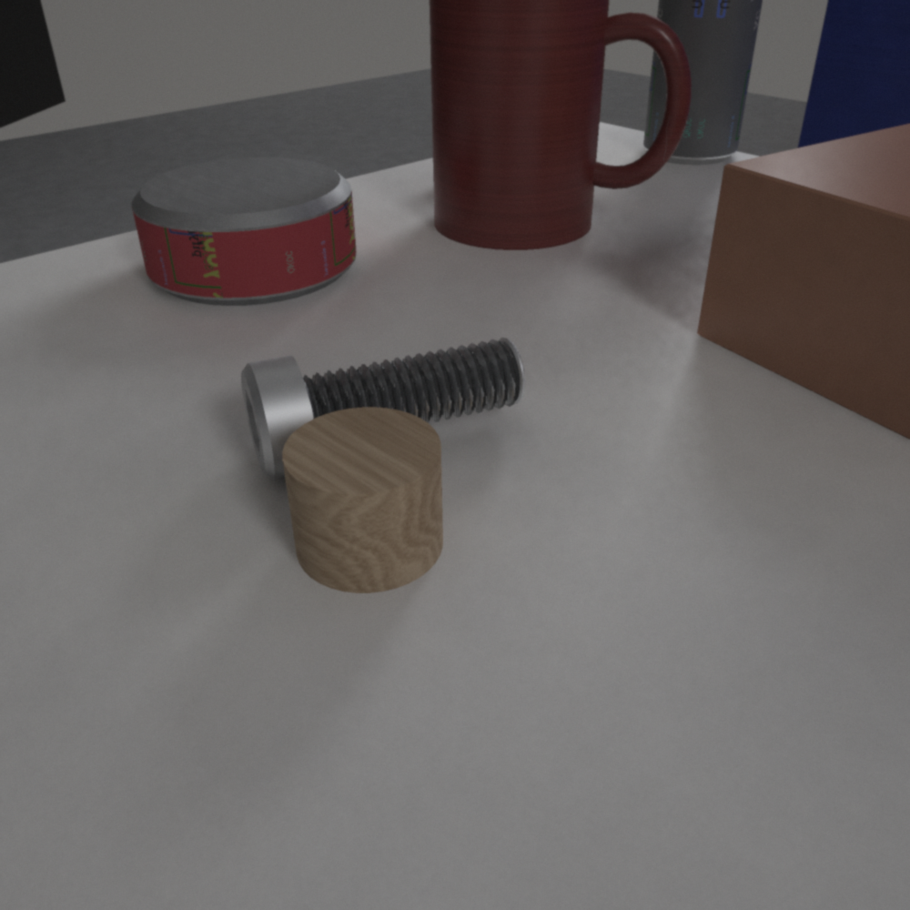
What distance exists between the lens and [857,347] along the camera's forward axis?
0.809 ft

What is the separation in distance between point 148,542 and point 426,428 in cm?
7.4

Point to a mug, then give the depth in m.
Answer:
(534, 116), 0.340 m

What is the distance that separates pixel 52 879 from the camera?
0.451ft

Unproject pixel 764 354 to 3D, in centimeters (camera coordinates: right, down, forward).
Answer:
(10.0, -3.2, 27.6)

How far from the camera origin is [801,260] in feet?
0.833

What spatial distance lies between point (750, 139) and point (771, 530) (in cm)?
432.3

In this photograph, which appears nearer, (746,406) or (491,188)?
(746,406)

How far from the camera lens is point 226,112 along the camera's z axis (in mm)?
4636

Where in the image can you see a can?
[246,229]

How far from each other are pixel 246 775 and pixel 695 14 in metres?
0.430

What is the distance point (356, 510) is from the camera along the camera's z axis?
0.179 m

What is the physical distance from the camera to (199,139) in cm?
414.1

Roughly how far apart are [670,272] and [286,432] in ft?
0.656

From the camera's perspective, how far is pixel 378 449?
19.1 cm

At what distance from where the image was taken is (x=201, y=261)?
0.311m

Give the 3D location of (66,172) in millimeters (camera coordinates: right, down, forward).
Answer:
(-1670, -1216, 3686)

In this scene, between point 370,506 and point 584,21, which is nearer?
point 370,506

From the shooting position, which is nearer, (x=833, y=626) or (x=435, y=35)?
(x=833, y=626)
